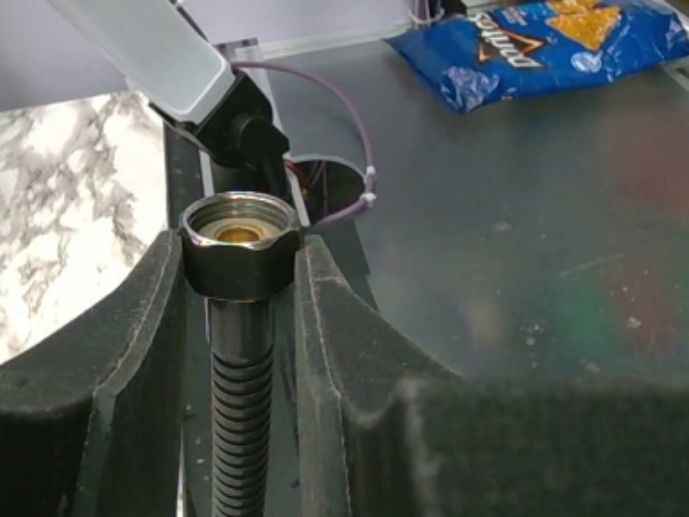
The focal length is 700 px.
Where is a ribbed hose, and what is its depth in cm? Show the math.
Position in the image: (240, 385)
Opposite edges: (213, 468), (265, 469)
Apparent size = sqrt((265 - 213)**2 + (469 - 468)**2) = 52 px
Physical size ~ 1.2 cm
Depth = focal length * physical size / apparent size = 700 * 1.2 / 52 = 16.2 cm
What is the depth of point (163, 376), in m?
0.104
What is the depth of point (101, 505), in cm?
6.7
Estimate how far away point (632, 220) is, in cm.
58.0
